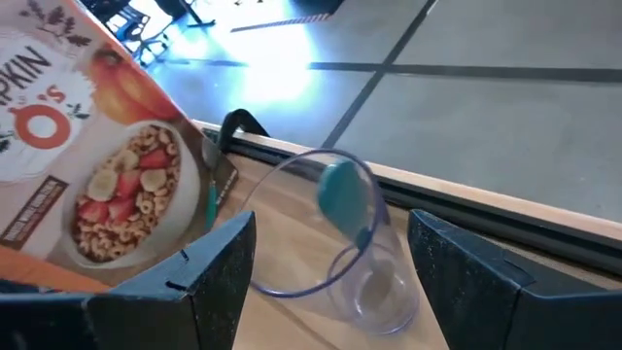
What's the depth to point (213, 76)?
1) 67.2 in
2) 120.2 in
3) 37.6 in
2)
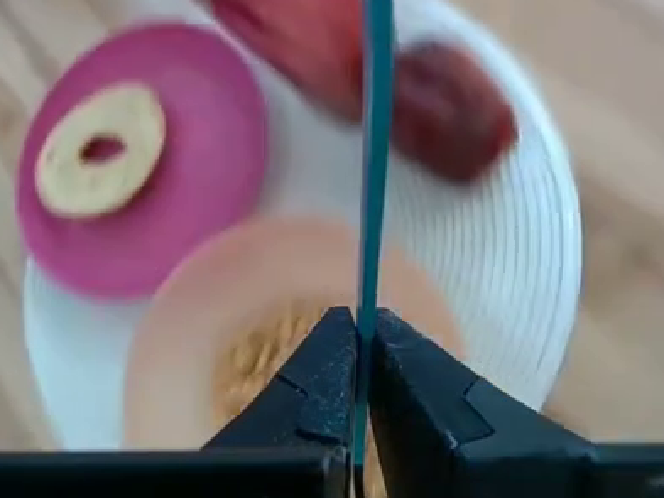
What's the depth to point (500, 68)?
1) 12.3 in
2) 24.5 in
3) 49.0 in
1)
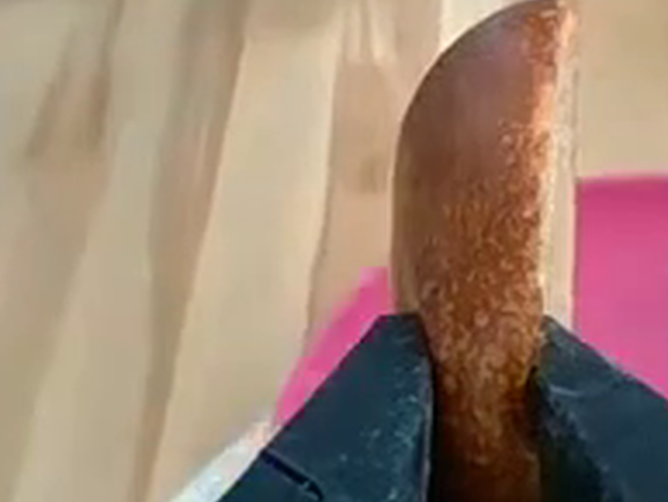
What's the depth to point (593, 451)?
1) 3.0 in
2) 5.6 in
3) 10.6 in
1)
